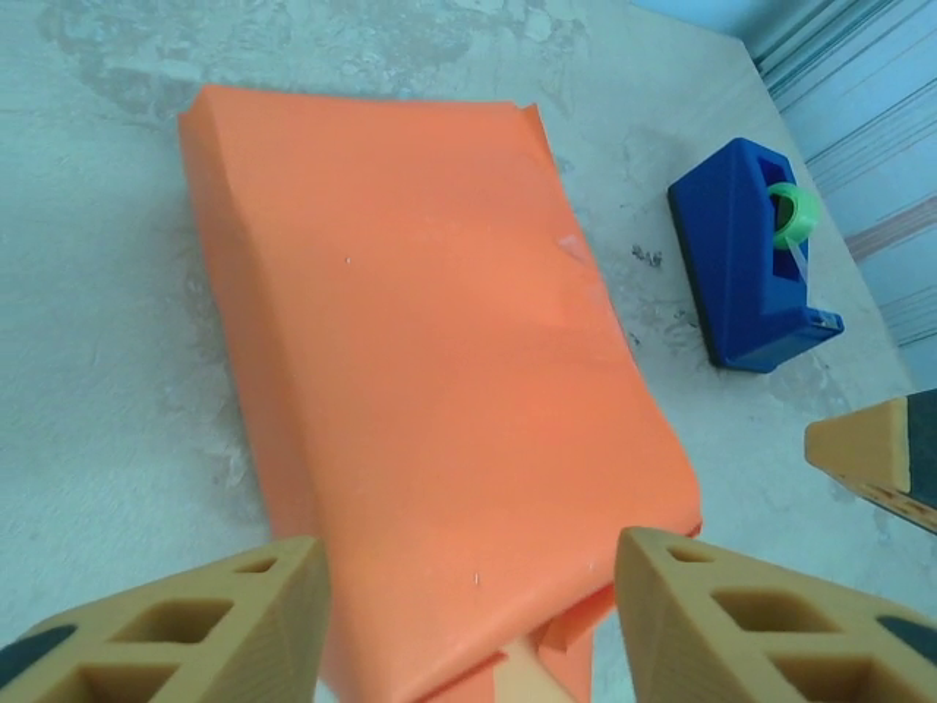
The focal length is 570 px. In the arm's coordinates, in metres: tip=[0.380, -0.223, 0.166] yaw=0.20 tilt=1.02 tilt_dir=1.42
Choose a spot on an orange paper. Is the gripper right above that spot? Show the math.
Orange paper: at (454, 418)
Spot straight below the gripper: (267, 599)
Offset right in the image ~ 0.036 m
Offset up in the image ~ 0.054 m
Image right, in the arm's axes = (cos(yaw), sin(yaw)) = (cos(0.20), sin(0.20)) = (0.980, 0.199)
Image up, in the arm's axes = (-sin(yaw), cos(yaw)) = (-0.199, 0.980)
Move = offset right * image right + offset up * image up = 0.036 * (0.980, 0.199) + 0.054 * (-0.199, 0.980) = (0.025, 0.060) m
Goal = tip + move = (0.380, -0.223) + (0.025, 0.060) = (0.405, -0.163) m
Length of the move = sqrt(0.025**2 + 0.060**2) = 0.065 m
Lined up (within 0.02 m)? 0.065 >= 0.02, so no
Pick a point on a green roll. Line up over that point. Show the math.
Green roll: at (798, 205)
Spot straight below the gripper: (267, 599)
Offset right in the image ~ 0.287 m
Offset up in the image ~ 0.247 m
Image right, in the arm's axes = (cos(yaw), sin(yaw)) = (cos(0.20), sin(0.20)) = (0.980, 0.199)
Image up, in the arm's axes = (-sin(yaw), cos(yaw)) = (-0.199, 0.980)
Move = offset right * image right + offset up * image up = 0.287 * (0.980, 0.199) + 0.247 * (-0.199, 0.980) = (0.232, 0.299) m
Goal = tip + move = (0.380, -0.223) + (0.232, 0.299) = (0.612, 0.076) m
Length of the move = sqrt(0.232**2 + 0.299**2) = 0.378 m
Lined up before moving (within 0.02 m)? 0.378 >= 0.02, so no
